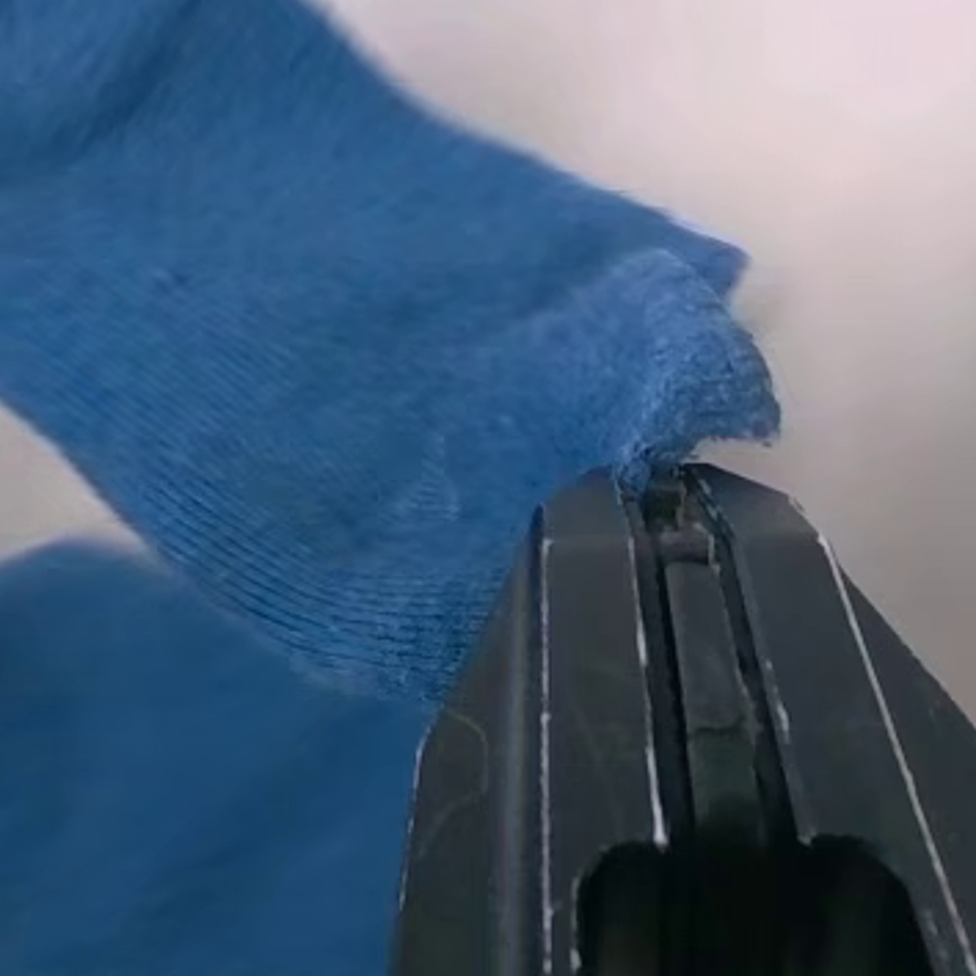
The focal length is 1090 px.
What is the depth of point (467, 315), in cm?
14.1
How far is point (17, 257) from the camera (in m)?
0.14
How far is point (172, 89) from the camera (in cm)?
15.0
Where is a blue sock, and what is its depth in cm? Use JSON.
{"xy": [323, 329], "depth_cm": 14.0}
